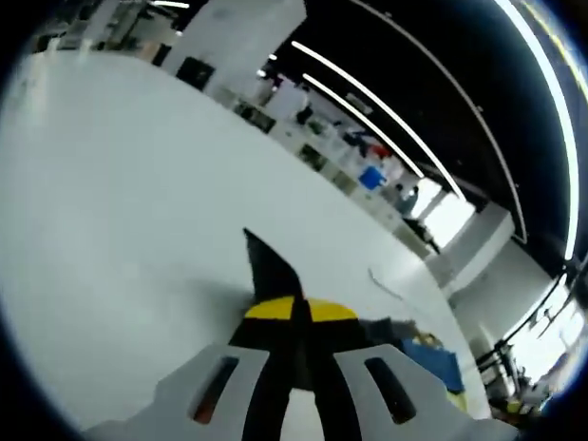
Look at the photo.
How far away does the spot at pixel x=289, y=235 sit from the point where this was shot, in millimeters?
Close to 335 mm.

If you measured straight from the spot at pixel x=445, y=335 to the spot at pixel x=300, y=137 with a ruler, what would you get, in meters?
Close to 2.10 m.

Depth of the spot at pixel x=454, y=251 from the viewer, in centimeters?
Close to 336 cm.

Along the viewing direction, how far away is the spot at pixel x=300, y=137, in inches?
81 in.

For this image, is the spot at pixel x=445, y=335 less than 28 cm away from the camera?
No.

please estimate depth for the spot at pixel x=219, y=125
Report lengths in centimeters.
It's 55 cm away.

